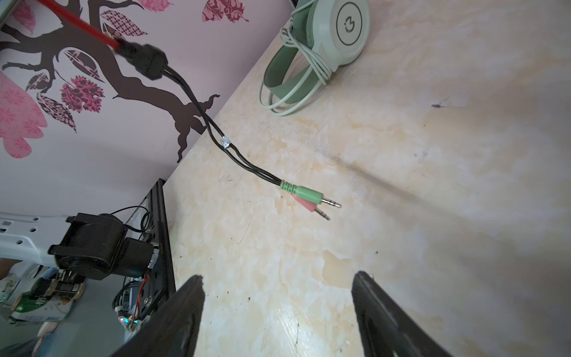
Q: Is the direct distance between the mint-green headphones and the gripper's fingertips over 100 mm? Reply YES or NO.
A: YES
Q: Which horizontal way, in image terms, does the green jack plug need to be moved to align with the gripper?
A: left
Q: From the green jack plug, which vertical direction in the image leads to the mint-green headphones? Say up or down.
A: up
